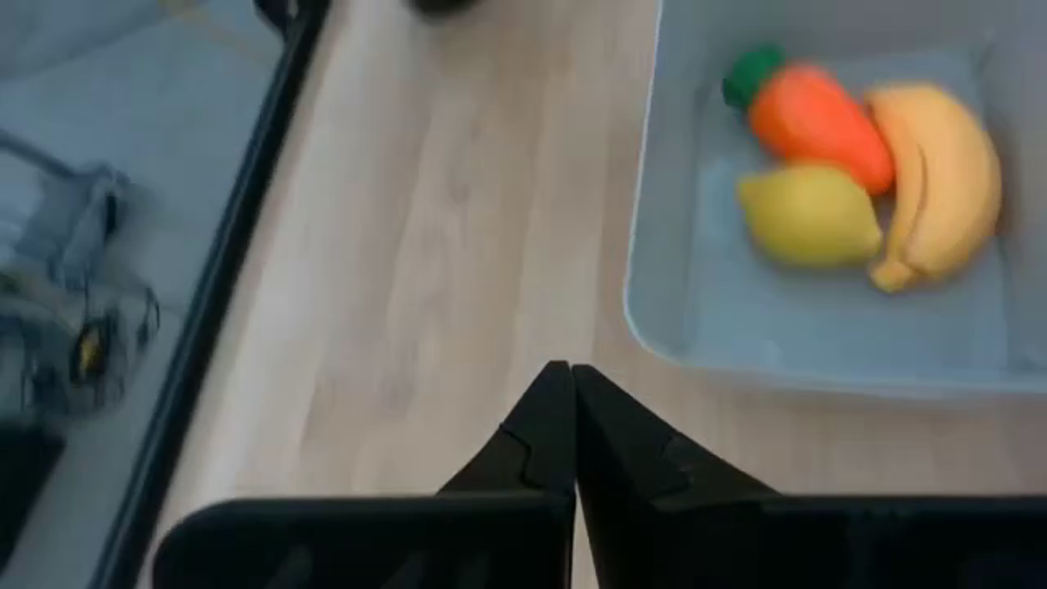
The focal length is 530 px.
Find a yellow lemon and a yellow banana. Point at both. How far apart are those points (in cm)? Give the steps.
Yellow lemon: pixel (805, 203), depth ≈ 21.2 cm
Yellow banana: pixel (946, 161), depth ≈ 19.8 cm
Gap across the image ≈ 4.8 cm
Depth gap = 21.2 − 19.8 = 1.4 cm
Distance = √(gap across the image² + depth gap²) = √(4.8² + 1.4²) = 5.0 cm
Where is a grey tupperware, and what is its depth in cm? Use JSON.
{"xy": [797, 329], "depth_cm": 23.0}
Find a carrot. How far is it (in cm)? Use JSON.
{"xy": [812, 125], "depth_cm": 22.1}
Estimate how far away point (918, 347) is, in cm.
20.9
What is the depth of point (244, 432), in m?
0.353
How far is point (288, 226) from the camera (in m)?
0.412
